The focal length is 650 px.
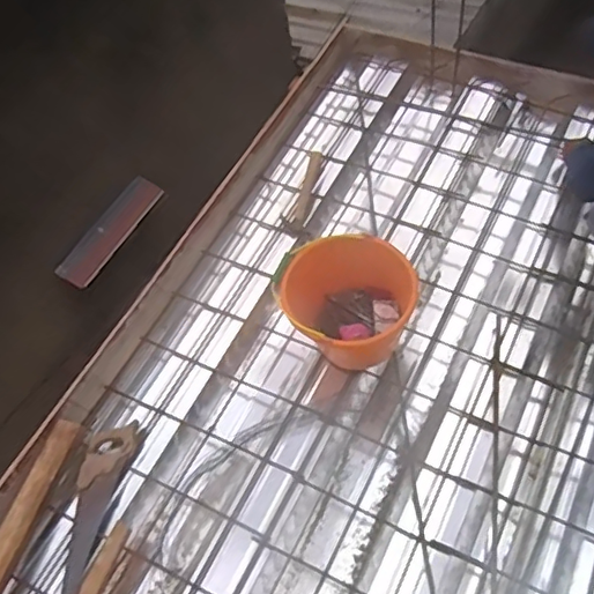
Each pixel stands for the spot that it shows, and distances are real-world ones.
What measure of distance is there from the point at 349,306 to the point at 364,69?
94.1 centimetres

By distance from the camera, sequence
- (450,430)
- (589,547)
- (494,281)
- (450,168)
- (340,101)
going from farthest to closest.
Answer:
1. (340,101)
2. (450,168)
3. (494,281)
4. (450,430)
5. (589,547)

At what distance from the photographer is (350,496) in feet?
4.621

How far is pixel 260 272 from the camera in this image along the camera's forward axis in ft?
5.620

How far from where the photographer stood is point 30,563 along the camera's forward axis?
4.568 ft

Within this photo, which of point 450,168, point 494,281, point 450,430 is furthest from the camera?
point 450,168

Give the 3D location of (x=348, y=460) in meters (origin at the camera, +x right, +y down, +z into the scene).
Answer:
(0.118, 0.370, 1.460)

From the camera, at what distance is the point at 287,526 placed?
1.395 m

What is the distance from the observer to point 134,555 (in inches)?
54.52

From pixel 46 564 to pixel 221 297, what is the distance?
0.720 m

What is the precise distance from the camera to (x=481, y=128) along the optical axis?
1886mm

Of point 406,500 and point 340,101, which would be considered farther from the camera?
point 340,101

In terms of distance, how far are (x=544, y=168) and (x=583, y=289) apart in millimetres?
392

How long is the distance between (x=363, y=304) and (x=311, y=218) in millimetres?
375

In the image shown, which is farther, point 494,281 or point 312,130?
point 312,130

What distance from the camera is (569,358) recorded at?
152.1cm

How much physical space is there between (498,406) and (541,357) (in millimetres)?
213

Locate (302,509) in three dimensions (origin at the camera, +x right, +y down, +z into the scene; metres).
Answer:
(0.013, 0.464, 1.417)

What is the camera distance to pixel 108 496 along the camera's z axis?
1.441 meters

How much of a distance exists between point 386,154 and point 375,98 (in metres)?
0.191

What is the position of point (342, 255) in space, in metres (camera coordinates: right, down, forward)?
(0.108, -0.096, 1.504)

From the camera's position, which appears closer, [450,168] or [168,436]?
[168,436]

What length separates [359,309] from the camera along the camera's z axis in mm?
1545
